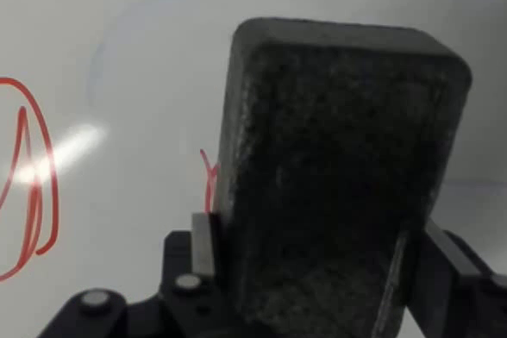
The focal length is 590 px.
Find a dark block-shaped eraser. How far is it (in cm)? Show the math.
Location: (343, 100)
Edge pixels: (218, 180), (429, 211)
Apparent size = √((429 - 218)² + (211 - 180)²) = 213 px
True size ≈ 5.2 cm
Depth = focal length × true size / apparent size = 590 × 5.2 / 213 = 14.4 cm
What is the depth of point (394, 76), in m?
0.132
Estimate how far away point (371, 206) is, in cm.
14.3
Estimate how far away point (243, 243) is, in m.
0.146
